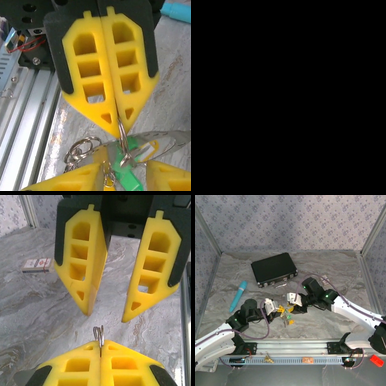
Query: What is the two-direction offset between the gripper axis and the keys seen at 131,182? Answer in centimeters.
Result: Right 1.1 cm / down 13.7 cm.
Query: What's the z-distance of the keys seen at 131,182 from the camera? Answer in centimeters.
Result: Around 25.2 cm.
